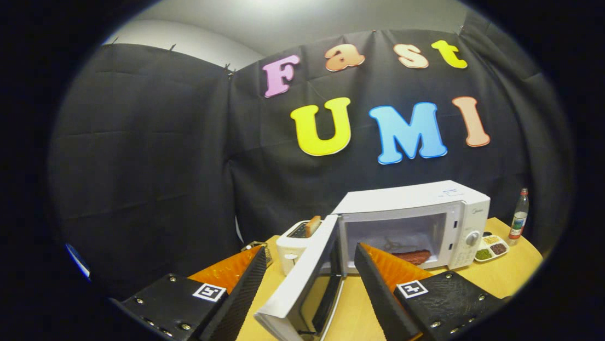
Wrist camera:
(1) How distant is the toaster at column 292, row 246 from the food at column 412, row 256 in millimetres? Roughly is fine. Reply in plain English.
Solution: Estimated: 330 millimeters.
(2) What's the straight distance from the point at column 437, row 156 over to the white microwave at column 421, row 203 in millimetres? Roughly is fine. Reply in plain English.
Solution: My estimate is 491 millimeters.
(3) Give me the range from the camera to the toaster at column 292, row 246. (in millimetres) Roughly is fine. Reply in plain English.
Solution: Depth: 439 millimeters.
(4) which is deeper the point at column 242, row 113 or the white microwave at column 421, row 203
Reply in plain English.
Solution: I think the point at column 242, row 113.
(5) What depth would a depth sensor at the camera report for the point at column 268, row 120 in millimetres? Roughly is fine. Reply in plain English.
Solution: 990 millimeters from the camera.
(6) Estimate how far the point at column 361, row 177 lies from the point at column 176, row 140 in the physical scene. (in millimetres) Roughly is fine. Reply in plain English.
Solution: 946 millimeters
(7) The point at column 437, row 156 or the food at column 412, row 256: which one is farther away from the camera? Reply in plain English.
Solution: The point at column 437, row 156.
